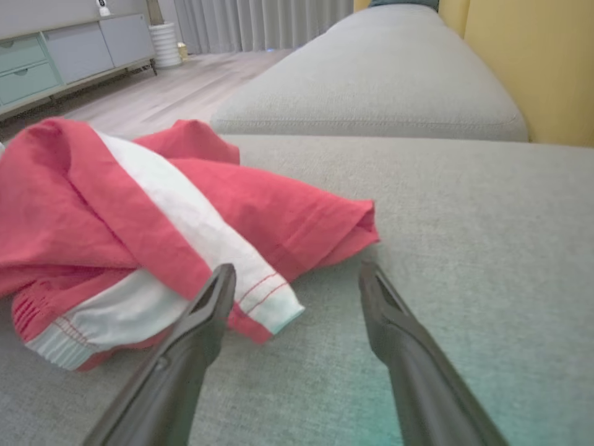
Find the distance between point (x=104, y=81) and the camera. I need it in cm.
275.2 centimeters

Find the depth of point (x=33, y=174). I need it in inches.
5.1 inches

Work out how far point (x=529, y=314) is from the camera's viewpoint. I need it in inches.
5.1 inches

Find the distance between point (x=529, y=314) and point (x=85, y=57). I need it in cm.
286.4 centimeters

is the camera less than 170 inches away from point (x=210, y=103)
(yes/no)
yes

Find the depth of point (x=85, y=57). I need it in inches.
85.6 inches

